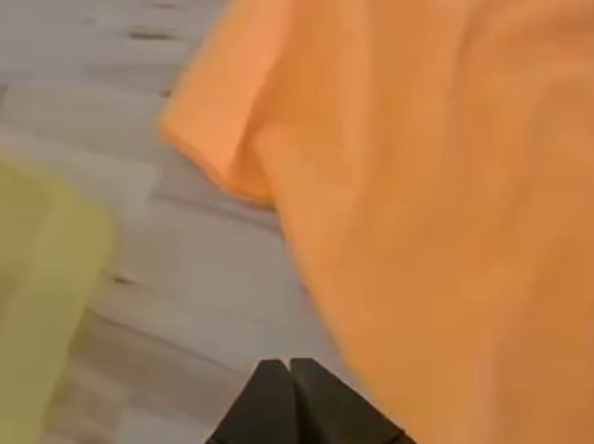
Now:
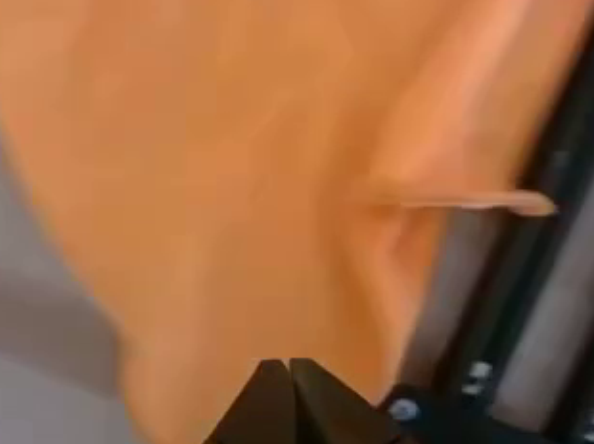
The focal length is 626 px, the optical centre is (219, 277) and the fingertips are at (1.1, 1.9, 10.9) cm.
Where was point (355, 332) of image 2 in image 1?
out of view
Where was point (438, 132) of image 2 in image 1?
out of view
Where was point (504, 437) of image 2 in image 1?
out of view
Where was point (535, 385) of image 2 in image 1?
out of view
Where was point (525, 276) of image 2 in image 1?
out of view
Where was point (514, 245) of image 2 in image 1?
out of view
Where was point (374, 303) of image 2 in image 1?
out of view
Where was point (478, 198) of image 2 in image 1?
out of view
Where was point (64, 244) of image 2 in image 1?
[359, 366]
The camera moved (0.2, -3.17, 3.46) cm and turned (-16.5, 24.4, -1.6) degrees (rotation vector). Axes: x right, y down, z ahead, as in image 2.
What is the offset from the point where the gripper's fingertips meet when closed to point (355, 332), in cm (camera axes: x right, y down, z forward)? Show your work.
In image 1: out of view, so can't triangulate
Depth by eye ≈ 25.9 cm
Right of the camera = (x − centre x) × depth ÷ focal length = (355 − 219) × 25.9 ÷ 626 = 5.6 cm
Down from the camera = (y − centre y) × depth ÷ focal length = (332 − 277) × 25.9 ÷ 626 = 2.3 cm
Offset = (right, down, depth) − fingertips = (5.6, 2.3, 25.9) − (1.1, 1.9, 10.9) = (4.5, 0.4, 15.0) cm
If I closed now, would that point be between the fingertips? no
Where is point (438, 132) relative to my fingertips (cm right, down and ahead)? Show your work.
In image 1: out of view, so can't triangulate
Depth by eye ≈ 23.1 cm
Right of the camera = (x − centre x) × depth ÷ focal length = (438 − 219) × 23.1 ÷ 626 = 8.1 cm
Down from the camera = (y − centre y) × depth ÷ focal length = (132 − 277) × 23.1 ÷ 626 = -5.4 cm
Offset = (right, down, depth) − fingertips = (8.1, -5.4, 23.1) − (1.1, 1.9, 10.9) = (7.0, -7.3, 12.2) cm
If I closed now, would that point be between the fingertips? no
